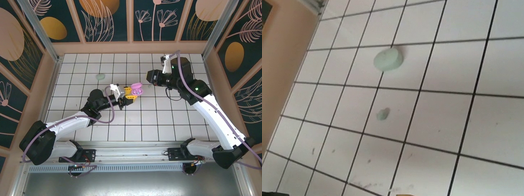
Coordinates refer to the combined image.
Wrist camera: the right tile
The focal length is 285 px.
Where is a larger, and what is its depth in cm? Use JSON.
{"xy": [388, 60], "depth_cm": 56.3}
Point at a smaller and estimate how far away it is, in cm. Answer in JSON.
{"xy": [383, 114], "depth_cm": 55.1}
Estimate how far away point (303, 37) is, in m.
0.901
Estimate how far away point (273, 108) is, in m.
0.824
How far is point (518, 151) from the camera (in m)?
0.382
